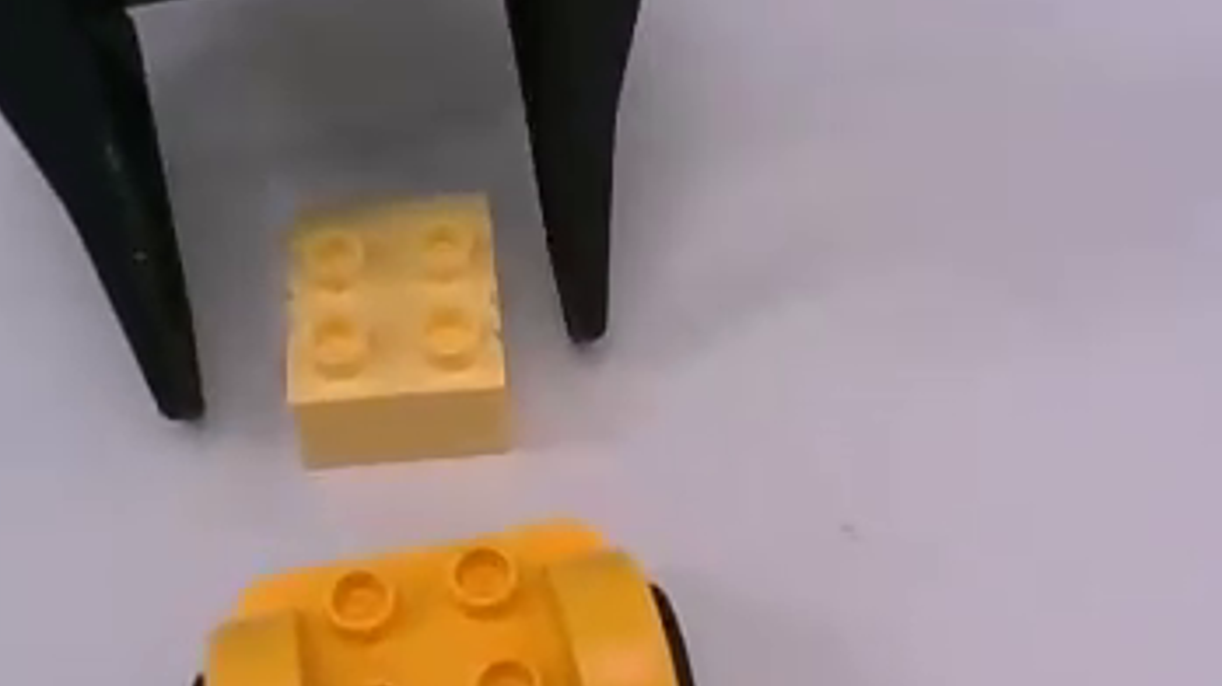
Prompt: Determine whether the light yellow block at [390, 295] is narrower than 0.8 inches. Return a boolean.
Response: false

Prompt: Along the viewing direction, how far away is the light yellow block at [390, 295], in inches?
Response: 8 inches

